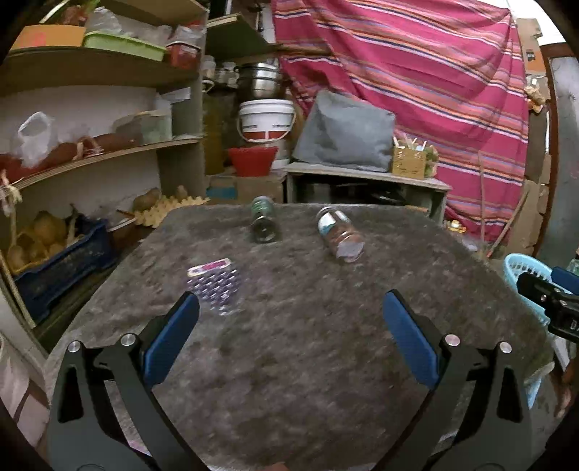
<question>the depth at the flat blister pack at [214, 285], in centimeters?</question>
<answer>Measured from the camera, the flat blister pack at [214, 285] is 29.1 cm away.</answer>
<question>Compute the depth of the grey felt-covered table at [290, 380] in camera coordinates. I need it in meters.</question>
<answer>Looking through the camera, the grey felt-covered table at [290, 380] is about 0.174 m away.</answer>
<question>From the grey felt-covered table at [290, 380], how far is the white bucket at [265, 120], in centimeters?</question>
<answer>The Euclidean distance from the grey felt-covered table at [290, 380] to the white bucket at [265, 120] measures 110.6 cm.</answer>
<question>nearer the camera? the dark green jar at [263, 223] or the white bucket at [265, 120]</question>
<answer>Looking at the dark green jar at [263, 223] and the white bucket at [265, 120], what sits nearer the lens is the dark green jar.</answer>
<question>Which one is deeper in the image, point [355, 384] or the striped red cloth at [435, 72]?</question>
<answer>Of the striped red cloth at [435, 72] and point [355, 384], the more remote from the camera is the striped red cloth at [435, 72].</answer>
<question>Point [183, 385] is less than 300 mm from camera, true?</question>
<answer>Yes.</answer>
